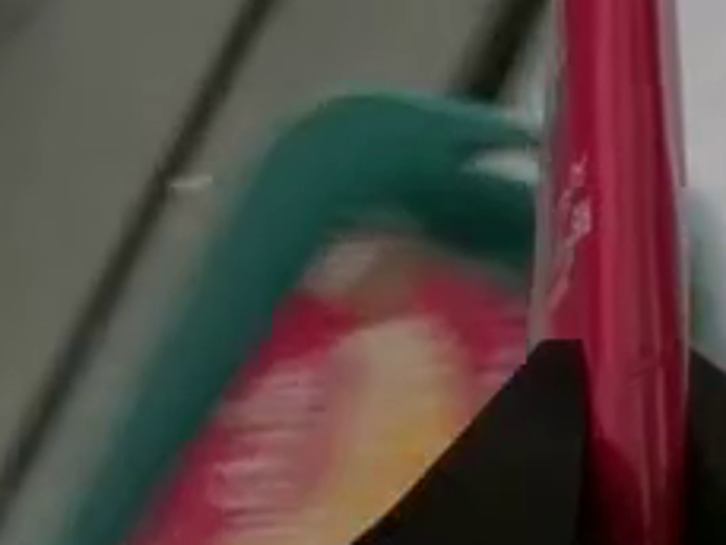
Give the depth of point 343,413 relative to the camera.
Options: 722 mm | 1482 mm | 352 mm
Answer: 352 mm
Give the depth of point 188,362 relative to the camera.
Options: 587 mm | 382 mm | 901 mm
Answer: 382 mm
Give the depth of point 689,99 relative to the camera.
Options: 605 mm | 428 mm | 302 mm | 856 mm
Answer: 428 mm
Give the depth of point 699,185 relative to the camera.
Options: 2296 mm | 413 mm | 731 mm | 1296 mm
Answer: 413 mm
Give the depth of point 118,26 relative to the camera.
Options: 2123 mm | 3311 mm
Answer: 2123 mm
Give the depth of point 638,112 relative to the camera.
Options: 190 mm | 87 mm
Answer: 87 mm
